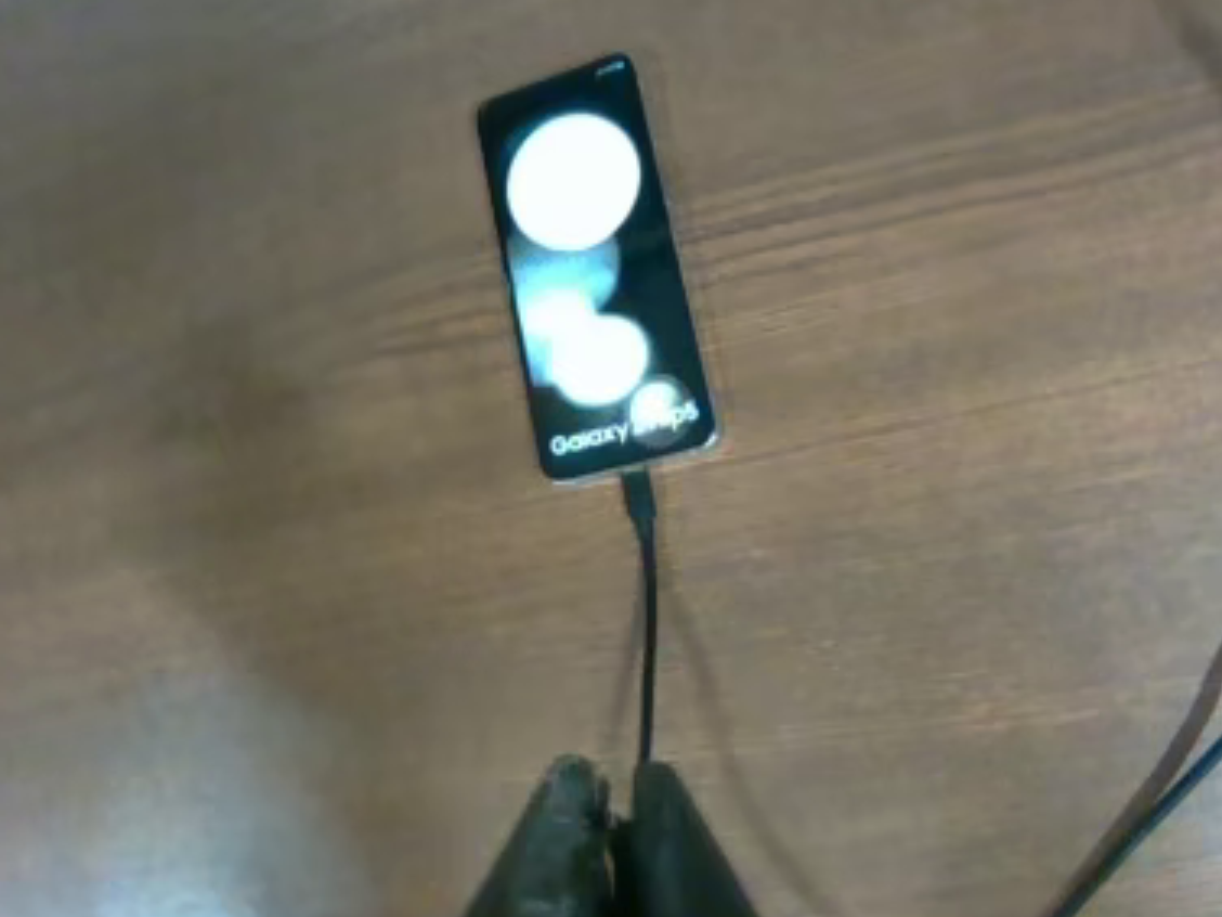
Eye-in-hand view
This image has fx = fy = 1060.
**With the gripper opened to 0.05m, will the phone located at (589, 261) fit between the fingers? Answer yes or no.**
No

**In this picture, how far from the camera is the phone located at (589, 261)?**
42.3cm

